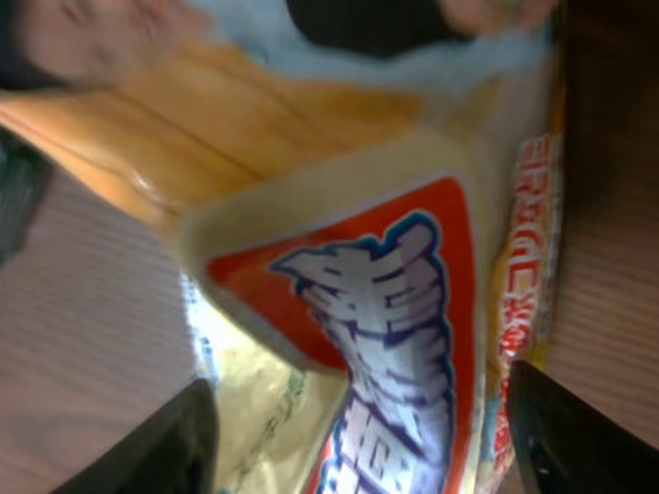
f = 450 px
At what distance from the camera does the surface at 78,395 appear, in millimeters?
Depth: 191 mm.
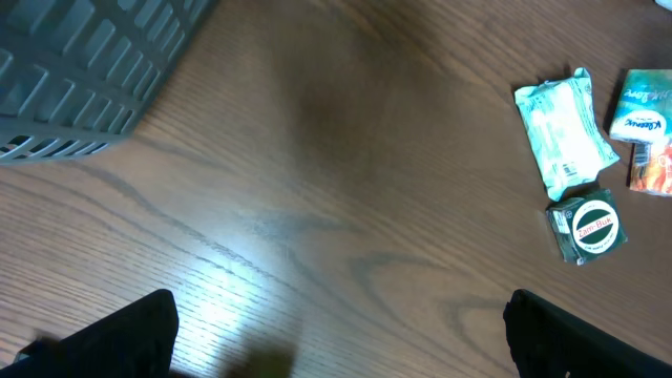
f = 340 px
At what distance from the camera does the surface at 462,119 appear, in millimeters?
Depth: 356 mm.
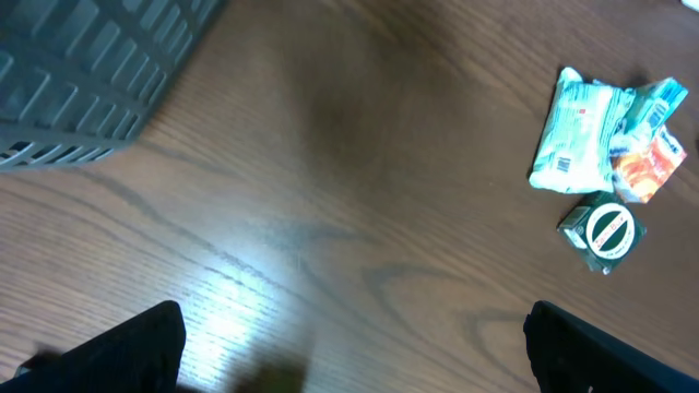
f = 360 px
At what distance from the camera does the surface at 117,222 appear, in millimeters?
Depth: 308 mm.
